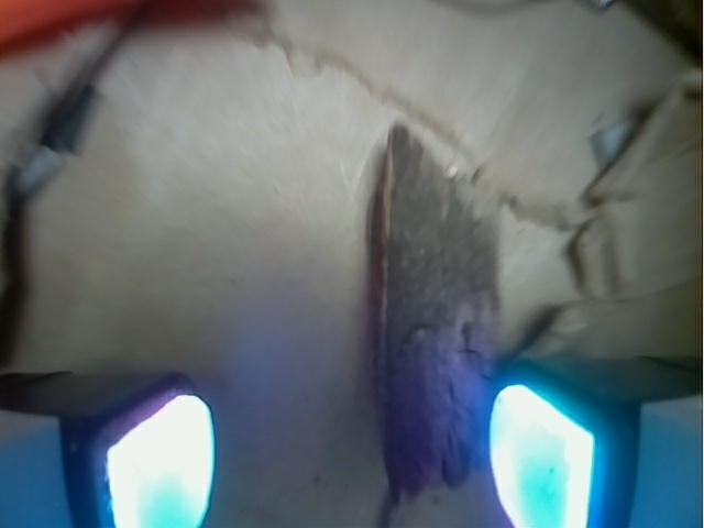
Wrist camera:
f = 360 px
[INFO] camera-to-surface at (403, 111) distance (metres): 0.076
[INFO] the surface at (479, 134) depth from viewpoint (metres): 0.077
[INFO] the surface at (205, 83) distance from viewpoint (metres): 0.072
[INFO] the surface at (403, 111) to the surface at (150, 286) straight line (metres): 0.064
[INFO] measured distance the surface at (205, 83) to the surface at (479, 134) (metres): 0.058
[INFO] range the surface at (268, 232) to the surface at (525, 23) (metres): 0.074
